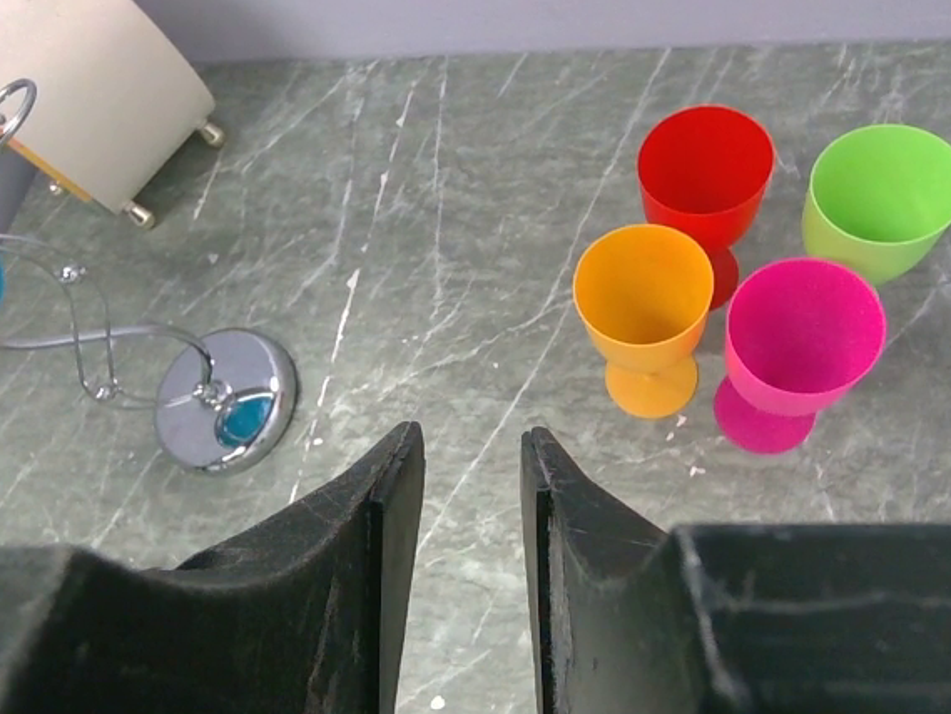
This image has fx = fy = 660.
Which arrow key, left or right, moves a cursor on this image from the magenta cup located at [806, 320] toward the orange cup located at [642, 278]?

Left.

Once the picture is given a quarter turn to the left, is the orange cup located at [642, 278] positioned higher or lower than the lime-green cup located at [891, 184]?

Lower.

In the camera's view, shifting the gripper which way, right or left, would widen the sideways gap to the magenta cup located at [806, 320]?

Left.

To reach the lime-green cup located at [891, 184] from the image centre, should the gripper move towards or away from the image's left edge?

Away from.

